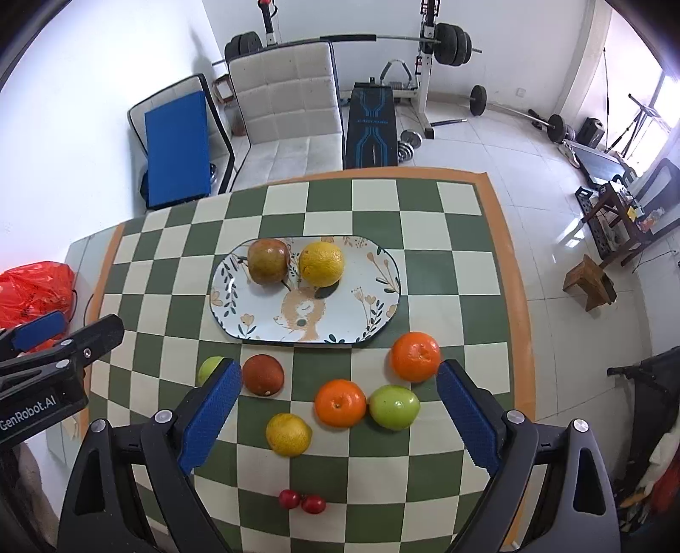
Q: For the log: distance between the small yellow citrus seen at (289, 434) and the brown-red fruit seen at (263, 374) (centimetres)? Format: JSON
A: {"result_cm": 7.9}
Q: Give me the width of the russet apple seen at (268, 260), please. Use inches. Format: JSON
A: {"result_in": 2.3}
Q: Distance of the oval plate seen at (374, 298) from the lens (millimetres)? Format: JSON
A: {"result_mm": 363}
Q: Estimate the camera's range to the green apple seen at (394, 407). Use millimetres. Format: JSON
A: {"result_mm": 277}
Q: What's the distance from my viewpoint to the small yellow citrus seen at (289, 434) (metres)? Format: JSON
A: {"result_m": 0.272}
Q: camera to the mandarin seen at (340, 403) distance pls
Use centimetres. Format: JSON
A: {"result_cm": 28.3}
